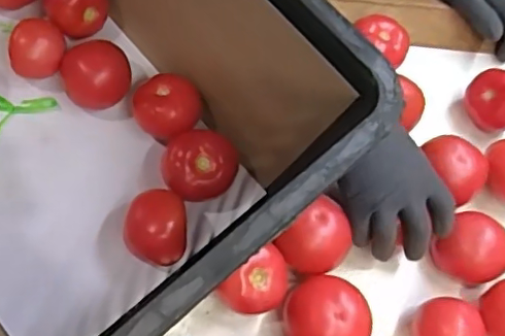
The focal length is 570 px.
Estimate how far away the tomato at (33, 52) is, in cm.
58.7
